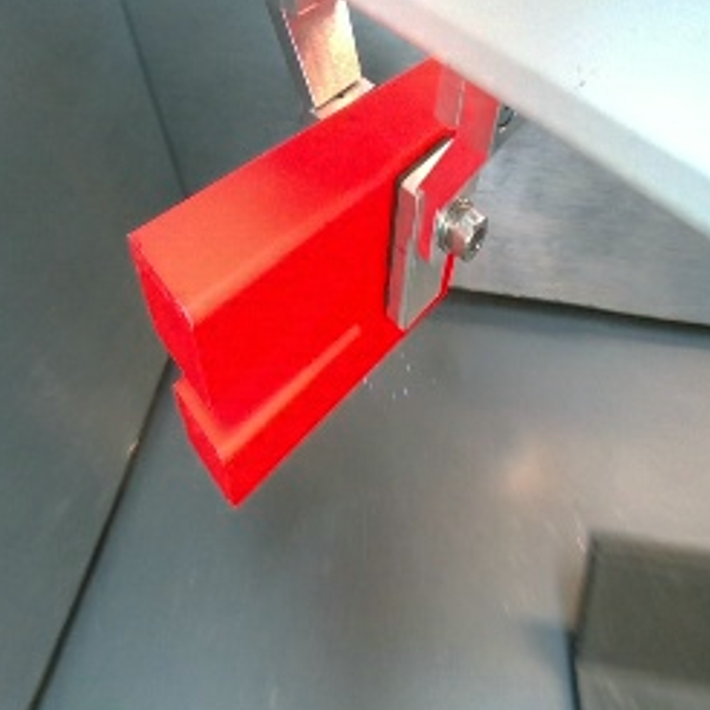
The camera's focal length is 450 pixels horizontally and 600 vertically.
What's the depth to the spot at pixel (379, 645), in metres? ~0.186m
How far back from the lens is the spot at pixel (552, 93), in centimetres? ~6.6cm
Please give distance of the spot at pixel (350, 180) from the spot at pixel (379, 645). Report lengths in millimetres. ~142mm
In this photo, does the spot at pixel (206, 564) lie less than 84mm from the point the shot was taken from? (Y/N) N
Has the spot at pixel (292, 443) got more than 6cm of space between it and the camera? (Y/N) Y
